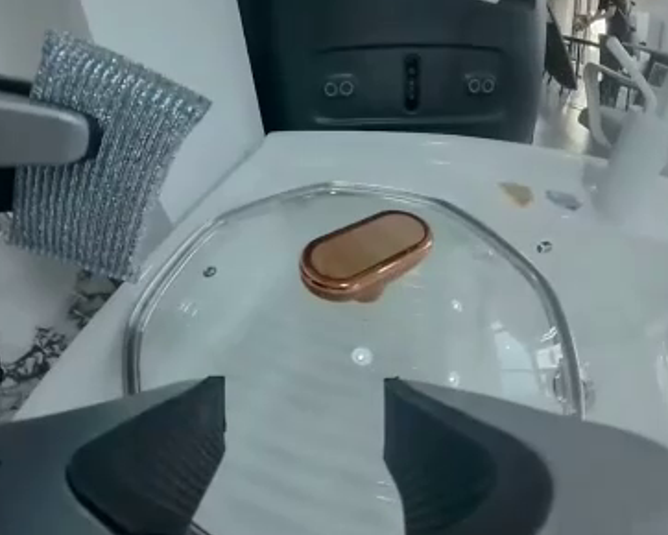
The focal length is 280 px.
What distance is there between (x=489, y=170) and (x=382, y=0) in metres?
0.29

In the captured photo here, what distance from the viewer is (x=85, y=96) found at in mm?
80

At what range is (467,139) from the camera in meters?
0.31

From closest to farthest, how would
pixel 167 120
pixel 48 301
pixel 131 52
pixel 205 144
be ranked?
pixel 167 120, pixel 131 52, pixel 205 144, pixel 48 301

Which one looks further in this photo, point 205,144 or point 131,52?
point 205,144

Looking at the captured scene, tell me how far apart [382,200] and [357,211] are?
31 mm

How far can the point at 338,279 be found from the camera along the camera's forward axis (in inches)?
4.73

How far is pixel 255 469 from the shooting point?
0.14m

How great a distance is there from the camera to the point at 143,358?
154 millimetres

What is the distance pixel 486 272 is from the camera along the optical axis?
0.738 ft

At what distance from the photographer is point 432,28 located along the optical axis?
0.32 metres

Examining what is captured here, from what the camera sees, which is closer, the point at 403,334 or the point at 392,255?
the point at 392,255

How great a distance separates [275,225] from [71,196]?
0.18m

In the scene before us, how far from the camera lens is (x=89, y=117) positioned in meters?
0.08

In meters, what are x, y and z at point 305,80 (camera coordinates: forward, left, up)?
(0.389, 0.042, 0.304)

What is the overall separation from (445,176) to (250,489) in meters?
0.33

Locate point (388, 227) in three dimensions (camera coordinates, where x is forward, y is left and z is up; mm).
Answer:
(143, -29, 21)
